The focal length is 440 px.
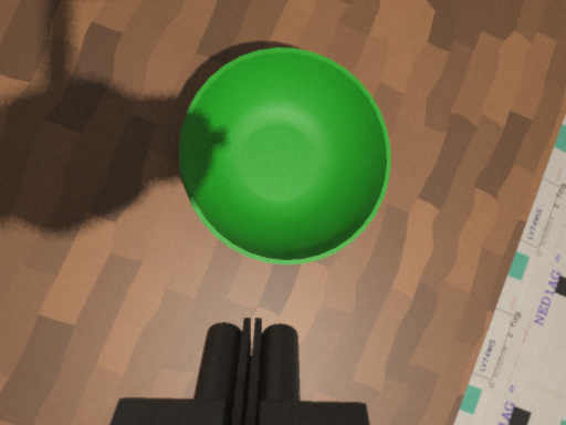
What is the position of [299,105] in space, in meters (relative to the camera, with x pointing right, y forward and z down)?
(0.012, 0.321, -0.078)

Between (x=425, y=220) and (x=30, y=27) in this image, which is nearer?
(x=30, y=27)

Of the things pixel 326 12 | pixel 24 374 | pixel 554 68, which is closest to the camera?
pixel 24 374

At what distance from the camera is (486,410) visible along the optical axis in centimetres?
123.2

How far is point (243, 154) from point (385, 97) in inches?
4.76

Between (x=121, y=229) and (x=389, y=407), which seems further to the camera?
(x=389, y=407)

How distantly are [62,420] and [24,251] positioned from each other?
0.383 feet

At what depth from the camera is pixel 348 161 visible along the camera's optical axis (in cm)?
32.2

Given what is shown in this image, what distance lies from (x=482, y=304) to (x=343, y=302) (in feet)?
0.393

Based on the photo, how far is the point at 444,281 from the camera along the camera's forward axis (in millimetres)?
354

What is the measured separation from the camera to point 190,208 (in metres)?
0.315

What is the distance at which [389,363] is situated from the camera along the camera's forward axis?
345mm

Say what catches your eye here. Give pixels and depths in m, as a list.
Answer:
- bowl (284, 156): 0.324 m

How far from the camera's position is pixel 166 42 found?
31.1 centimetres

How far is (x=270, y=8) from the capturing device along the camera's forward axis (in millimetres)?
326

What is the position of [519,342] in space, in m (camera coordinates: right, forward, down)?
(0.671, 1.251, 0.369)

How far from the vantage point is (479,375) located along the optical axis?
1.227 m

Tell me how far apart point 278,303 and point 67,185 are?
169 millimetres
